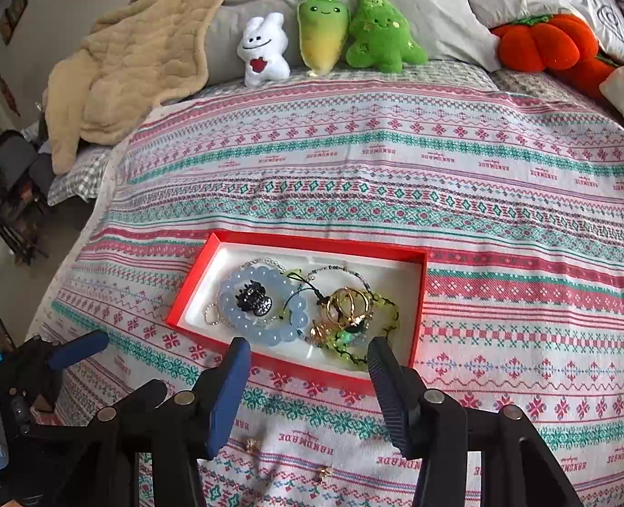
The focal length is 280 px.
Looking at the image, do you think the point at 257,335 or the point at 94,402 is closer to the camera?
the point at 257,335

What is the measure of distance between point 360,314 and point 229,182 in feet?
0.818

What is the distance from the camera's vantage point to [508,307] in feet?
0.607

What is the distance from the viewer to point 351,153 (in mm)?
323

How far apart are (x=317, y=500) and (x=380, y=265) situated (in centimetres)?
17.9

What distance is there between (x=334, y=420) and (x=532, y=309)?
0.599 feet

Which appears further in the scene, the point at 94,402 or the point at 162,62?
the point at 162,62

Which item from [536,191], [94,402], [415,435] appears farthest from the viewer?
[536,191]

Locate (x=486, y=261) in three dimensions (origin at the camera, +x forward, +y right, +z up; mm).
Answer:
(209, 153, -4)

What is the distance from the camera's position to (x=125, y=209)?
41.9 cm

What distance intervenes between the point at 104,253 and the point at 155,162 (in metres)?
0.229

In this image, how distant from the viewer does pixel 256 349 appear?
177mm

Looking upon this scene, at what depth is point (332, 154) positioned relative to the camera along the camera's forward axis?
0.334 metres

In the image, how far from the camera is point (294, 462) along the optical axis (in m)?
0.160

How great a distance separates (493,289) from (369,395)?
5.28 inches

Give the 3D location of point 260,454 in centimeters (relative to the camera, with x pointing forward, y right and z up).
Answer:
(16.6, -3.9, -14.9)

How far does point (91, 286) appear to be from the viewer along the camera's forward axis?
311 millimetres

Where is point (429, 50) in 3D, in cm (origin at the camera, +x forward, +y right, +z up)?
(47.9, 27.2, 48.0)

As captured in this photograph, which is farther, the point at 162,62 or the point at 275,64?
the point at 162,62

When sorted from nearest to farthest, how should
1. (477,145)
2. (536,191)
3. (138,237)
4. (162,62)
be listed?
(536,191), (477,145), (138,237), (162,62)

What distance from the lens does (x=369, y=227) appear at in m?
0.254

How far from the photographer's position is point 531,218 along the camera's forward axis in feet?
0.724

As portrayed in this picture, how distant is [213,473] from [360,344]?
0.161 metres
